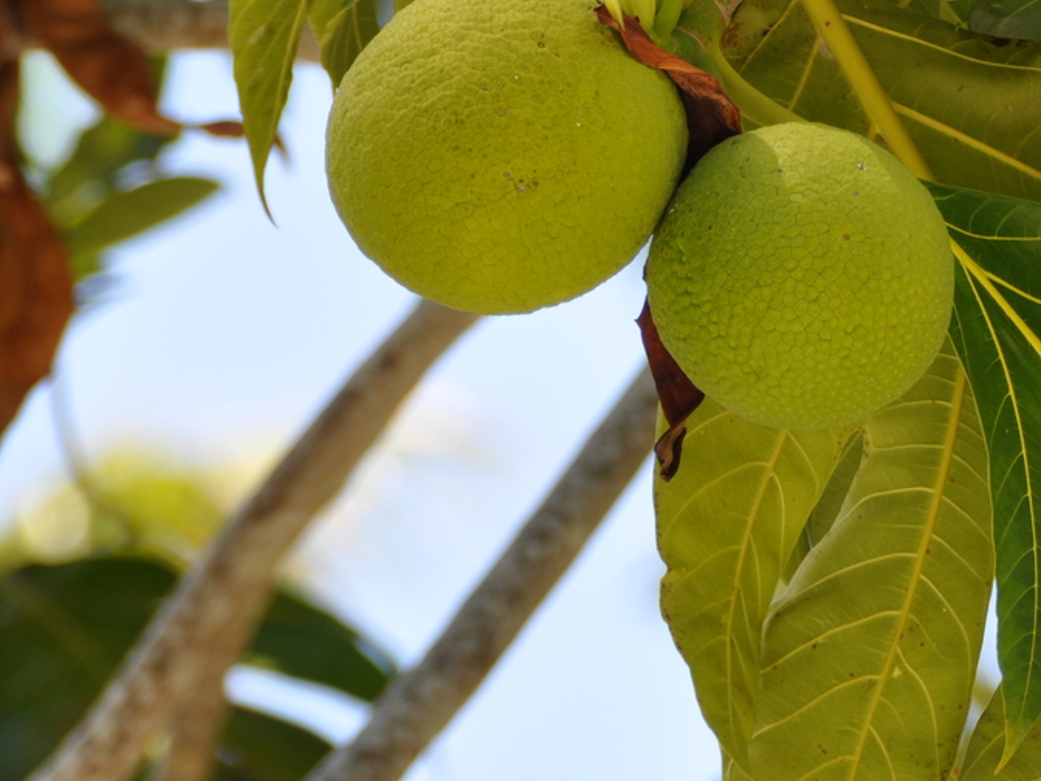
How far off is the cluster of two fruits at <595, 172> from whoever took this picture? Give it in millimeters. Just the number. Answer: 775
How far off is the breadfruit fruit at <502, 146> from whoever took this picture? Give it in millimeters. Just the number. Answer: 763
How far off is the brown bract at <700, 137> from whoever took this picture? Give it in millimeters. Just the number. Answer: 833
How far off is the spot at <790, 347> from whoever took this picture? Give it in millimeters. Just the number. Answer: 772
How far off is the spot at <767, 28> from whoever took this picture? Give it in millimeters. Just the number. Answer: 989
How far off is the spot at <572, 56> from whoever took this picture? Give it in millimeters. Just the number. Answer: 781
